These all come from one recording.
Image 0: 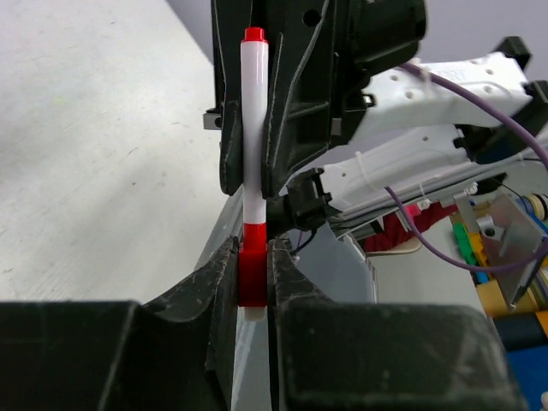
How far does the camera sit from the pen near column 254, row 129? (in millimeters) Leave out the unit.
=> 124
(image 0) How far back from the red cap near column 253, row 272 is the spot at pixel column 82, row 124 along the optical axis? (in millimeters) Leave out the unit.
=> 241
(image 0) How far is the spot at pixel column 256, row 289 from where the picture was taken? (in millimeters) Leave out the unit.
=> 132
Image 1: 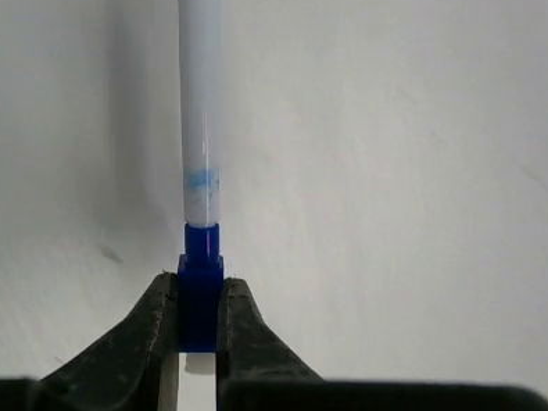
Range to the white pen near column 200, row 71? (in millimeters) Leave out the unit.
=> 123
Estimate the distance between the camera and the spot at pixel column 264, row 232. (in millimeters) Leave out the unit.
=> 181
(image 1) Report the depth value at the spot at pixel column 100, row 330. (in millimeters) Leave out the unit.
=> 178
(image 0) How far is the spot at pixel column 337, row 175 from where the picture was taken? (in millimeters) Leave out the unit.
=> 514
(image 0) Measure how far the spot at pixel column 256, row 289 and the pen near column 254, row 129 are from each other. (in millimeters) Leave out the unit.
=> 62
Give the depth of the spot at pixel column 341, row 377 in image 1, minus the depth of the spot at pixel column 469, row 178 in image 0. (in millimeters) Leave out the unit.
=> -562
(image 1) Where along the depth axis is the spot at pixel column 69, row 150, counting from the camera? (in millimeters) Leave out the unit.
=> 156
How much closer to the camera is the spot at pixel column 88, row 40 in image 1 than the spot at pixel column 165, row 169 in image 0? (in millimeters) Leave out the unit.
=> 312
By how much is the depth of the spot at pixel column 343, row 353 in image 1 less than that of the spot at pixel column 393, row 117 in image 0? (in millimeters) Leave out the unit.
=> 118
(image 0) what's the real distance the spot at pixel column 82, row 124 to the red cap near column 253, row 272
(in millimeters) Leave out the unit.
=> 336
